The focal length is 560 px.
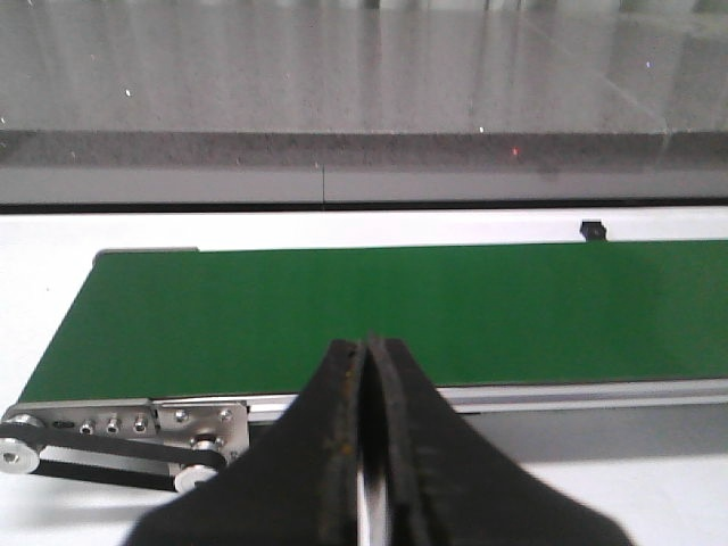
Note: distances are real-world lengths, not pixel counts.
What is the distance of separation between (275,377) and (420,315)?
108 mm

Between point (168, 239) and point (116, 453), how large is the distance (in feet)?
1.024

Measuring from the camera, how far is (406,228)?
613mm

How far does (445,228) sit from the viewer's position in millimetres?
615

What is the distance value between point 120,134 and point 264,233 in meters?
0.175

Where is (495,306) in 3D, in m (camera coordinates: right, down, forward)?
(0.092, 0.041, 0.392)

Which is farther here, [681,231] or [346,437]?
[681,231]

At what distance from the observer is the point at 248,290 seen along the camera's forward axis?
1.316 feet

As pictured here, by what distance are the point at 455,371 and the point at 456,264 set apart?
0.114 metres

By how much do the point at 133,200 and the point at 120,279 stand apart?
23.9 centimetres

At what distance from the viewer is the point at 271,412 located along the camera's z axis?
1.073 ft

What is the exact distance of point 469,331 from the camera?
1.214 feet

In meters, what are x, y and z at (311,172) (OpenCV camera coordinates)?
(-0.059, -0.083, 0.616)

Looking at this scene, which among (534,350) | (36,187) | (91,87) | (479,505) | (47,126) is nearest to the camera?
(479,505)

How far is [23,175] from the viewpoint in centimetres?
59.7

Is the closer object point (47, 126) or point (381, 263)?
point (381, 263)

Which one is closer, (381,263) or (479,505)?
(479,505)

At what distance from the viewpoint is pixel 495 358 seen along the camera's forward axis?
1.146ft

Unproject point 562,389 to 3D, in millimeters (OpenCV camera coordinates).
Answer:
(117, 84, 333)

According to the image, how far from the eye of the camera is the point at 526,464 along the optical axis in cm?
36.9

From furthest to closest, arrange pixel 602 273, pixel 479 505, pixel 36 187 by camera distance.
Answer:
pixel 36 187
pixel 602 273
pixel 479 505

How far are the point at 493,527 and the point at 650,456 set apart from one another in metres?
0.379

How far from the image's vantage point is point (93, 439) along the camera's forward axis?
0.994 feet
